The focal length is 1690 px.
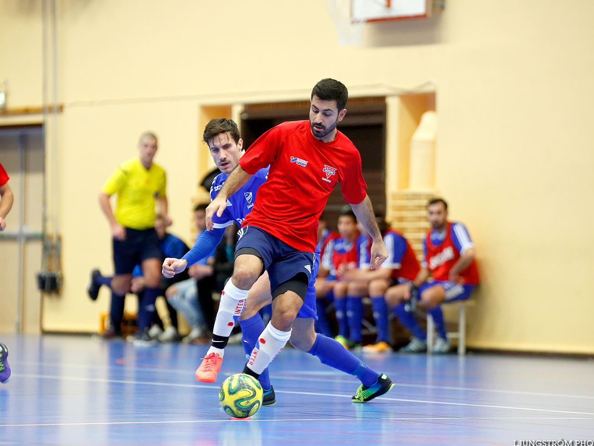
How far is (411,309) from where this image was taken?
1938cm

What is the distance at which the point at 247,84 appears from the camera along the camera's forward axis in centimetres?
2326

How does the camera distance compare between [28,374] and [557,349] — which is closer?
[28,374]

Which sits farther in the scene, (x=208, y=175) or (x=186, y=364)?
(x=208, y=175)

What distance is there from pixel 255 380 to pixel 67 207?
1753cm

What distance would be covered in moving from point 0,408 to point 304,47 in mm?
14037

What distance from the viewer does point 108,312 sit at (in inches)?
949

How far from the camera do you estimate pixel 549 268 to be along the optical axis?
63.5 feet

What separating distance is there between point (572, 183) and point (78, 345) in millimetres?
6158

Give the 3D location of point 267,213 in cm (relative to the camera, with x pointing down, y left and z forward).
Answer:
(-5, 16, 877)

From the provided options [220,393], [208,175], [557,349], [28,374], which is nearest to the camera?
[220,393]

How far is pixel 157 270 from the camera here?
20120 mm

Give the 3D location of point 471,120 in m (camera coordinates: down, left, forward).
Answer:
(-1.23, -2.09, 20.32)

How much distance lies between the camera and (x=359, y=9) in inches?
822

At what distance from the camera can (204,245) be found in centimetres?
949

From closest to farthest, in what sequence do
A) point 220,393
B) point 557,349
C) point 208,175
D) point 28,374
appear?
point 220,393, point 28,374, point 557,349, point 208,175

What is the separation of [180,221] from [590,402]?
13.8 m

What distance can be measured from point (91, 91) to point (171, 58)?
1739 millimetres

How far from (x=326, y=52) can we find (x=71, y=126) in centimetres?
522

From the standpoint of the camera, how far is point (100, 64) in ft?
83.0

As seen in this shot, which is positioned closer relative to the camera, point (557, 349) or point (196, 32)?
point (557, 349)

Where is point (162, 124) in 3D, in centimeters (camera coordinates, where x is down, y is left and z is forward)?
(-141, 193, 2433)

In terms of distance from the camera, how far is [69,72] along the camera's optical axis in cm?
2574
